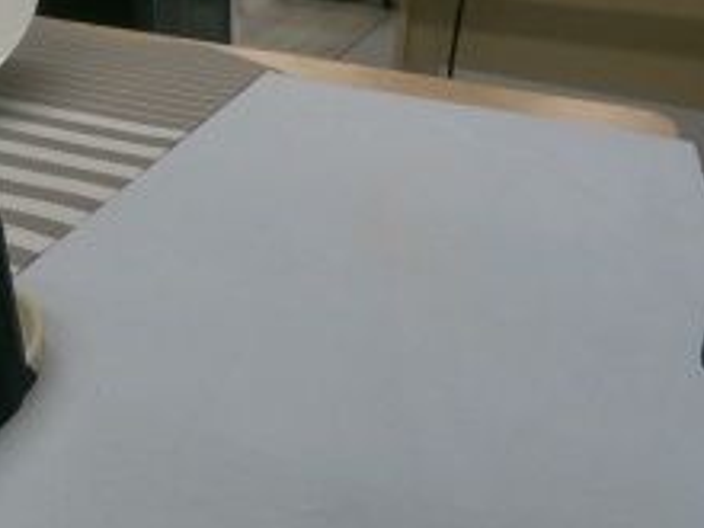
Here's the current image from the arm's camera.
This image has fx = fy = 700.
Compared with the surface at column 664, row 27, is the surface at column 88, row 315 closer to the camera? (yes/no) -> Yes
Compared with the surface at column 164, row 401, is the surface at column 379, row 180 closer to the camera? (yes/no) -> No
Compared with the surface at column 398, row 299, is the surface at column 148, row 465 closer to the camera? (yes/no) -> Yes
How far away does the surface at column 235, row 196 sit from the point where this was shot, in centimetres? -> 31.5
